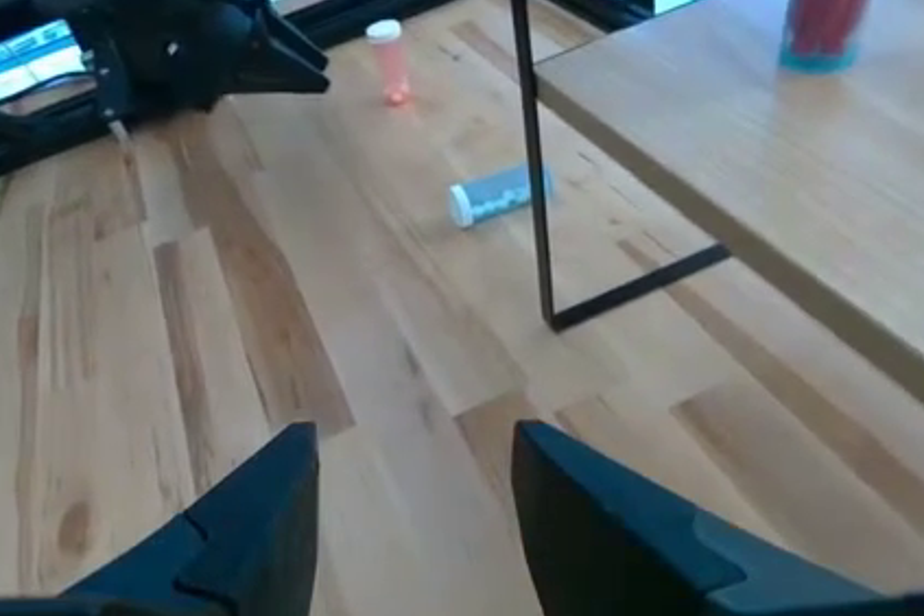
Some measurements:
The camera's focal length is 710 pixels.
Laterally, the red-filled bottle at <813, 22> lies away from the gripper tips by 14 cm to the right.
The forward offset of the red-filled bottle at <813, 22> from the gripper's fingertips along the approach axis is 15 cm.
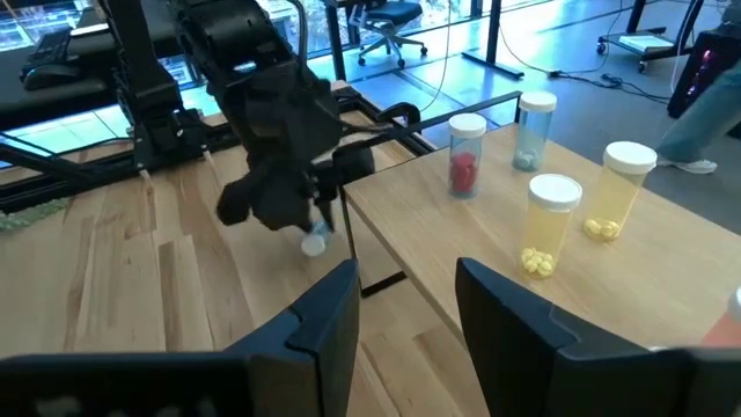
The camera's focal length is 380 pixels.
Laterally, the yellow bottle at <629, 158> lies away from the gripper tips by 13 cm to the right.
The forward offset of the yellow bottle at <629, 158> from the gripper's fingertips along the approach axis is 12 cm.
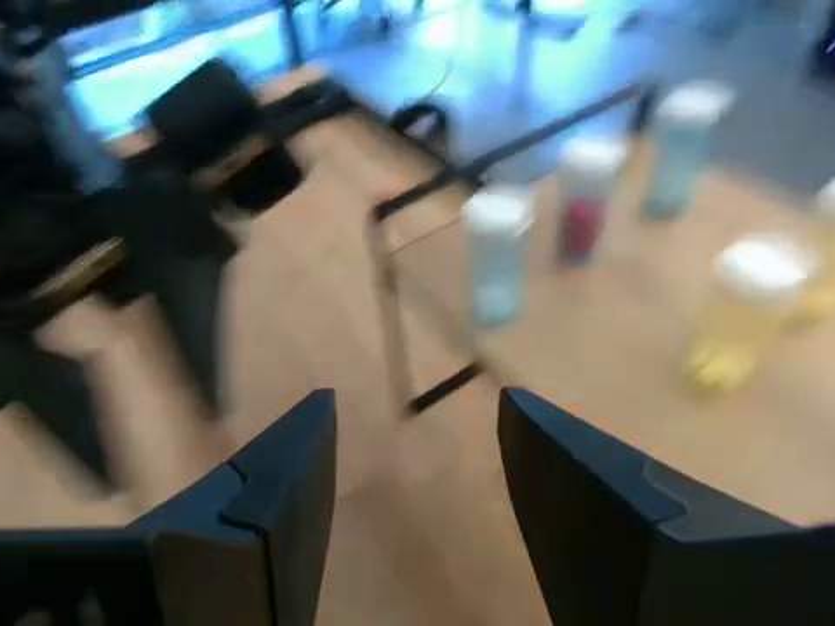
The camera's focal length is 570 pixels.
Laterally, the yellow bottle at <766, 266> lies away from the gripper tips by 12 cm to the right.
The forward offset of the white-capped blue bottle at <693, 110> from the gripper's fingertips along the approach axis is 19 cm.
